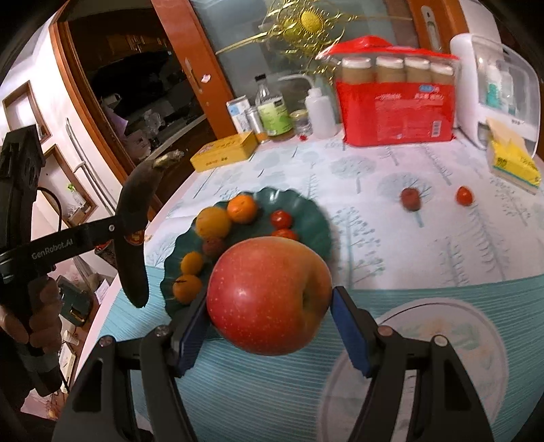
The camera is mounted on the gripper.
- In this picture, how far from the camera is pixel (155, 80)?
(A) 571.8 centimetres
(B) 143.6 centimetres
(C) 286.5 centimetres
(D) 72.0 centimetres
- B
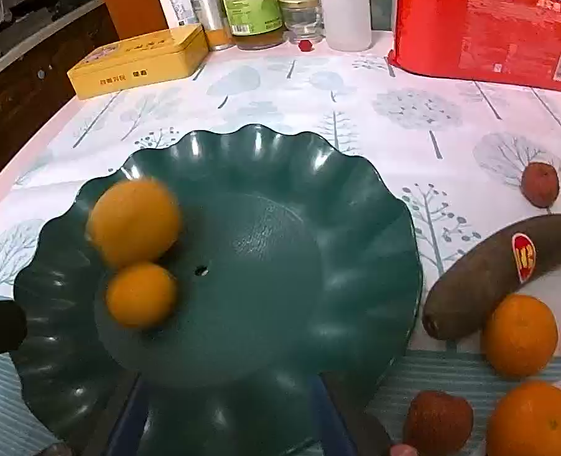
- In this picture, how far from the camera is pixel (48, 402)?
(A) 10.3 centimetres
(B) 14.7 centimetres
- B
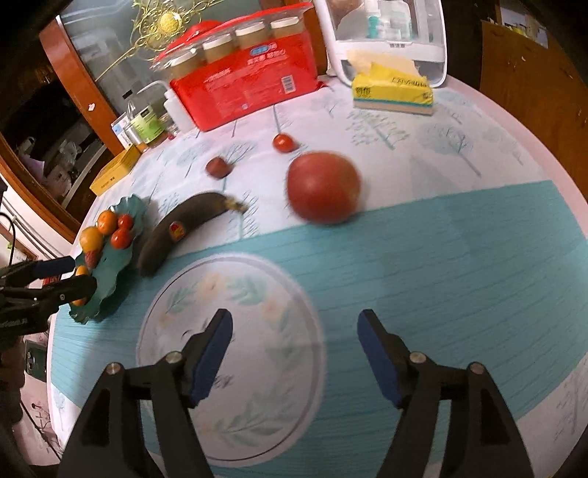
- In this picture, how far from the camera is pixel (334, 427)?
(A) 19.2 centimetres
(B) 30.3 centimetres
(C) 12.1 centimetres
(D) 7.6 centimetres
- C
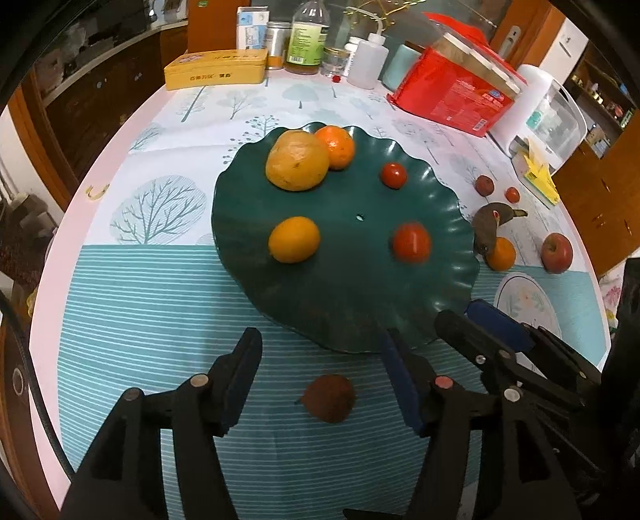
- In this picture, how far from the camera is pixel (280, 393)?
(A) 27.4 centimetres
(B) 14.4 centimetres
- B
